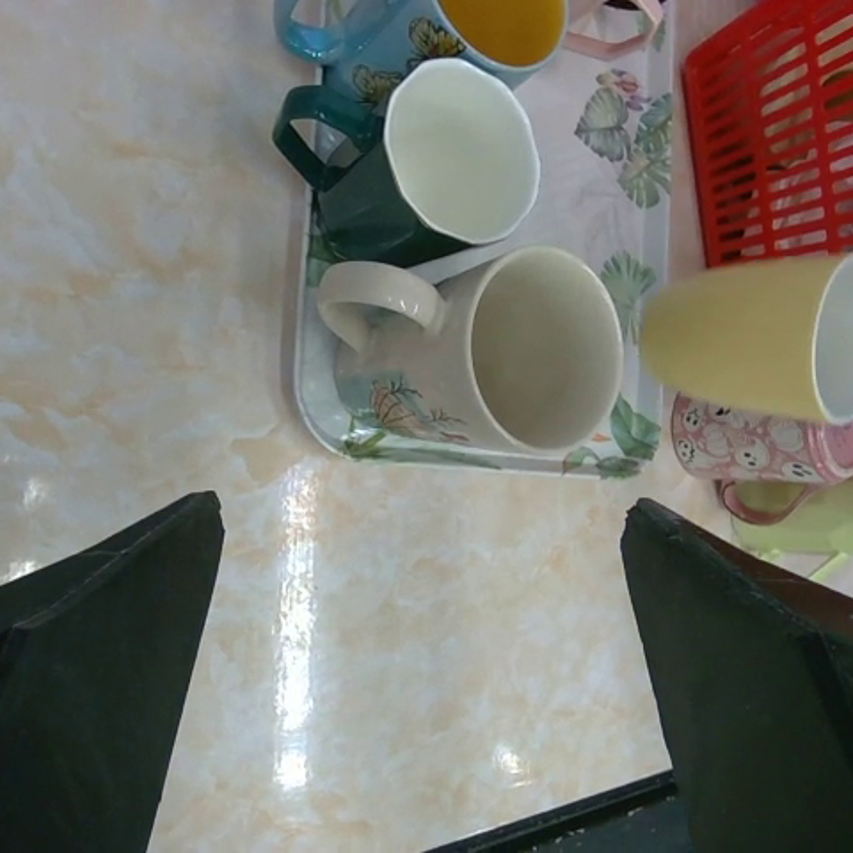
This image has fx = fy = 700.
The z-distance from the camera to the yellow mug at (784, 336) is 12 in.
The physical width of the cream mug at (503, 359) comes out to 3 in.
The distance separating the green handle at (306, 102) and the floral tray at (603, 119) is roughly 13 in.
In the depth comparison of the green handle and the cream mug at (503, 359), the closer one is the green handle.
By my estimate, the pink floral mug at (729, 445) is 21 in from the camera.
